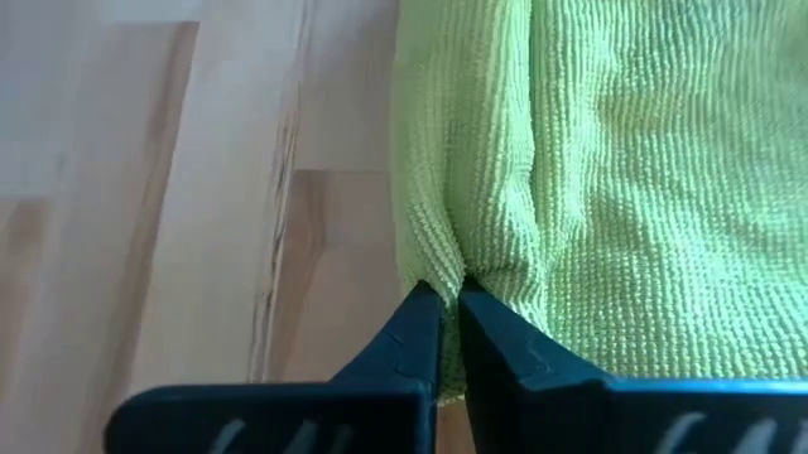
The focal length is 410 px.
The approach-axis offset between the TCP and the green towel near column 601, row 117 is 2.6 cm.
Measured left/right from the fingertips, the green towel sits 4.5 cm to the right.
To line up on the green towel, the camera view shows the gripper should go up.
